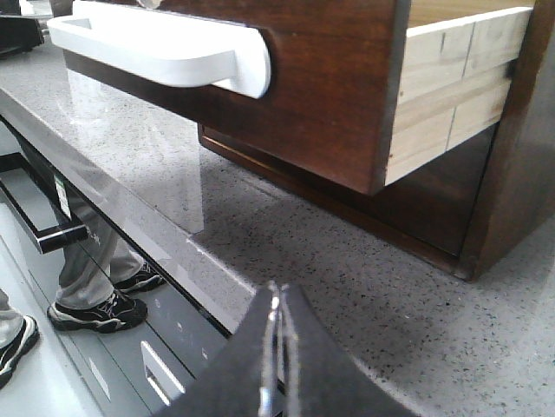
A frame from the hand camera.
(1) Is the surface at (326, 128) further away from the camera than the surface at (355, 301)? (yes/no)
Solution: no
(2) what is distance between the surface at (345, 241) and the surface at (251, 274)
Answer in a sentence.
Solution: The actual distance between the surface at (345, 241) and the surface at (251, 274) is close to 87 mm.
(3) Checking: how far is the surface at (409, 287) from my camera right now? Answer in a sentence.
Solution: From where the picture was taken, the surface at (409, 287) is about 292 mm away.
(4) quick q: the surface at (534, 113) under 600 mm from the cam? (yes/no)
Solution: yes
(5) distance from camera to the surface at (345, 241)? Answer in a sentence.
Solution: The depth at the surface at (345, 241) is 342 mm.
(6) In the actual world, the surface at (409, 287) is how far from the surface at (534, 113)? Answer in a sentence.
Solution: From the surface at (409, 287) to the surface at (534, 113) it is 132 mm.
